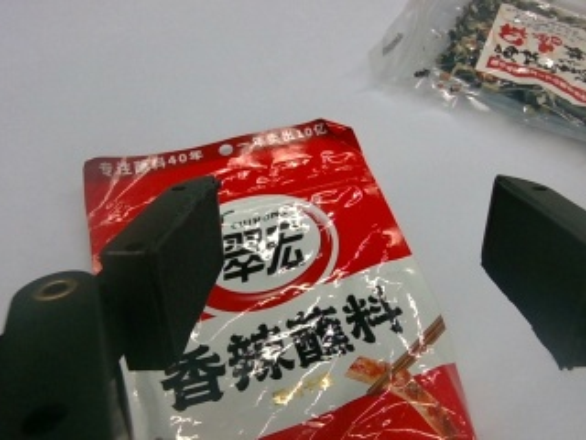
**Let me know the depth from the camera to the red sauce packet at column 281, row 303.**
19.6 centimetres

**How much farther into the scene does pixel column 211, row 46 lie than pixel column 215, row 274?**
20.0 centimetres

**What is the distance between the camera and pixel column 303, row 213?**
22.0 centimetres

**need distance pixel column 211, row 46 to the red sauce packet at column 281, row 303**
20.9 centimetres

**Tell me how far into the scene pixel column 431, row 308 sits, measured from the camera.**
19.2 centimetres

